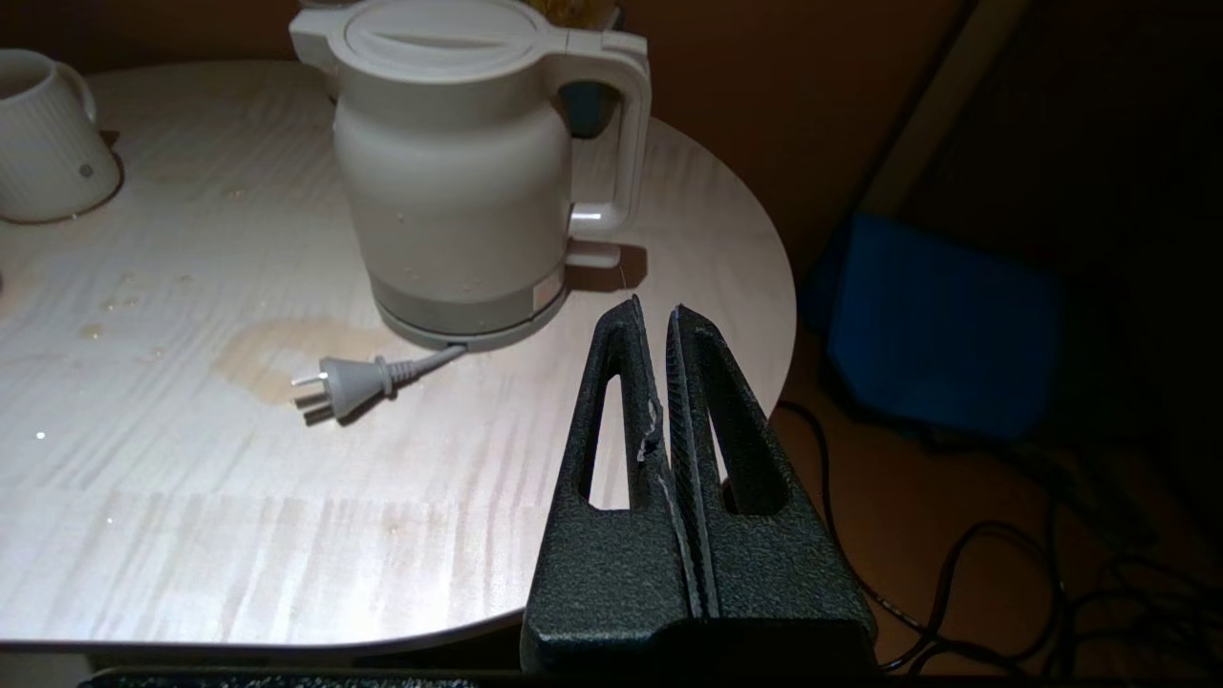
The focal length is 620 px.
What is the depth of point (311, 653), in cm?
29.3
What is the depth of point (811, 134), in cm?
76.9
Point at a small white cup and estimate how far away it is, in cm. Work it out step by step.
Position in the image: (57, 161)
Edge pixels: (60, 63), (60, 218)
Size in pixels = 218 - 63 = 155 px
True size: about 11.6 cm
Distance from the camera = focal length * true size / size in pixels = 620 * 11.6 / 155 = 46.4 cm
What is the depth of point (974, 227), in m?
0.80
